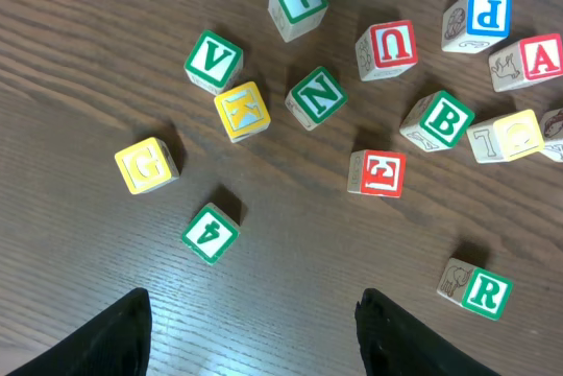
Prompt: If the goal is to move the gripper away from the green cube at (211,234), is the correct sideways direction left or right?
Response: right

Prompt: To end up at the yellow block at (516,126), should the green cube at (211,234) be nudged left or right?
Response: right

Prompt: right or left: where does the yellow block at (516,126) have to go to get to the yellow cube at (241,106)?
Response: left

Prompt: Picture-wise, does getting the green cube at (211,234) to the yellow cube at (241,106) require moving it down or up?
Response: up

